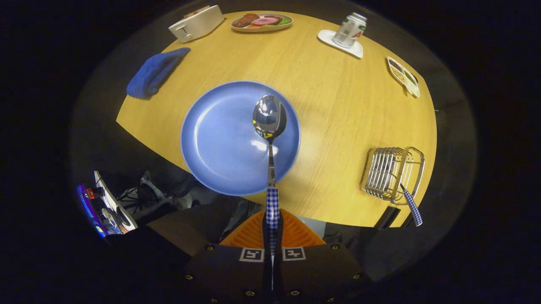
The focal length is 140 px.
> Could you estimate how far the spoon is from the camera? Measure in cm. Write "n/a" for anything that's not in the picture.
16.4 centimetres or so.
> What is the depth value of the spot at pixel x=192, y=74? Measure in cm.
23.1 centimetres, roughly.
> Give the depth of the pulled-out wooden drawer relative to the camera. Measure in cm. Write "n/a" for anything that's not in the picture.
n/a
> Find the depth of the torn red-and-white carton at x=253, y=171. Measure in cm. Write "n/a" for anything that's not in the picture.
n/a
> Camera distance of the blue plate? Measure in cm. Write "n/a" for anything that's not in the picture.
22.8 centimetres, roughly.
> please estimate depth for the round wooden tabletop at x=338, y=105
Measure in cm. Write "n/a" for anything that's not in the picture.
Looks like 23.6 centimetres.
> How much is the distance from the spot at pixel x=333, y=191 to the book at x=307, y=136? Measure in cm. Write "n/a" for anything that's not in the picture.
n/a
